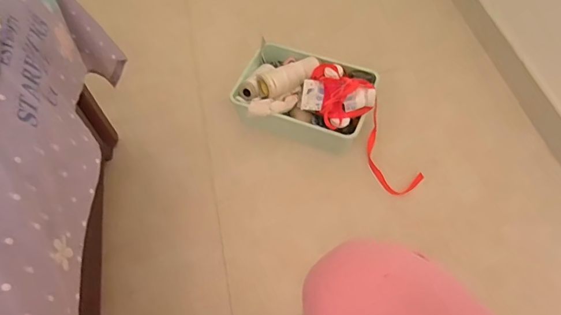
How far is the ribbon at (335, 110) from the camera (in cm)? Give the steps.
Endpoints: (325, 62), (399, 195)
Actual size: about 34.1 cm
Apparent size = sqrt((399 - 325)^2 + (195 - 62)^2) = 152 px
Focal length: about 420 px
Distance = focal length * actual size / apparent size = 420 * 34.1 / 152 = 94.2 cm
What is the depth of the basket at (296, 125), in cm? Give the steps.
Endpoints: (239, 77), (364, 120)
Actual size: about 31.4 cm
Apparent size = sqrt((364 - 239)^2 + (120 - 77)^2) = 132 px
Distance = focal length * actual size / apparent size = 420 * 31.4 / 132 = 99.9 cm
